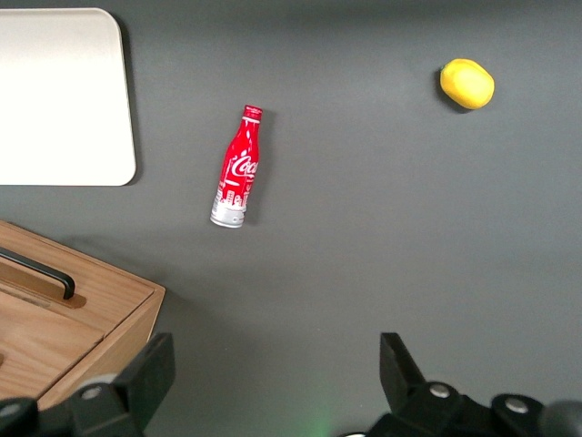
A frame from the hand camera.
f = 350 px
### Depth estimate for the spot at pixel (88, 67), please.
54.7 centimetres.

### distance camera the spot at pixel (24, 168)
58.9 centimetres.

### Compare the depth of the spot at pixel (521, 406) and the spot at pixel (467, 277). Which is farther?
The spot at pixel (467, 277).

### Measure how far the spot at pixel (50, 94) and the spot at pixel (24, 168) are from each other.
13.7 centimetres.

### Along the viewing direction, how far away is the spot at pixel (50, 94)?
55.9 centimetres.

